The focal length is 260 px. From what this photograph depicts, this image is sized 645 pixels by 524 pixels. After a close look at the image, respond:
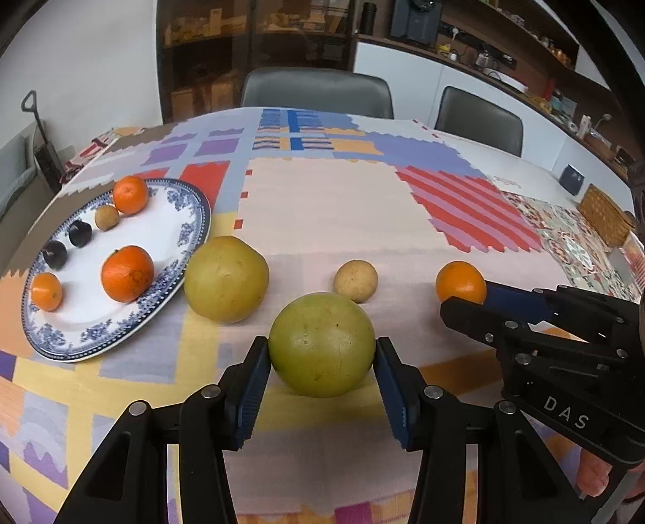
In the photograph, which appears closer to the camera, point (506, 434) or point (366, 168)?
point (506, 434)

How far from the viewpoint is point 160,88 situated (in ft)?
2.585

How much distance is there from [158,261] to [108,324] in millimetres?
64

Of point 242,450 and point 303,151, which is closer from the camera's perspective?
point 242,450

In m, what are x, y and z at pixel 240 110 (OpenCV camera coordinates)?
(-0.183, -0.344, 0.495)

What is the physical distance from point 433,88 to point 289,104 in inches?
30.60

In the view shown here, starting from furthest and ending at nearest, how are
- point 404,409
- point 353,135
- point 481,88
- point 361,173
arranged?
1. point 481,88
2. point 353,135
3. point 361,173
4. point 404,409

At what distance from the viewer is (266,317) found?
0.155 meters

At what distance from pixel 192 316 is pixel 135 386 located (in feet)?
0.197

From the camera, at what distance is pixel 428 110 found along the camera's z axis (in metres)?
0.962

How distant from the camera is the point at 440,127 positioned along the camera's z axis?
69.8 centimetres

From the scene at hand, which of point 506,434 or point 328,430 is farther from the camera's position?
point 328,430

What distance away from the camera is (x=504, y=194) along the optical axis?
0.348 meters

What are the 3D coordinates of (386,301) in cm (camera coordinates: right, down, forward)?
(4.4, 2.7, 17.3)

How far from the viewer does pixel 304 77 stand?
504mm

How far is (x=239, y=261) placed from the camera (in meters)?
0.129

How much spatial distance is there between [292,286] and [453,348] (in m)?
0.118

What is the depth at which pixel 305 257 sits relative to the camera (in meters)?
0.194

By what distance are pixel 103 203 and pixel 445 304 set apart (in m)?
0.346

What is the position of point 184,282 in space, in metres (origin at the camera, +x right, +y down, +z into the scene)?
(-0.077, 0.011, 0.130)

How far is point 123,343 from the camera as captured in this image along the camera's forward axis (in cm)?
12.6

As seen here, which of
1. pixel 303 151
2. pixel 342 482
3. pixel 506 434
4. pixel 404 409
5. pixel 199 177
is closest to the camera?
pixel 506 434

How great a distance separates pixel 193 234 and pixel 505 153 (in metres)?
0.816
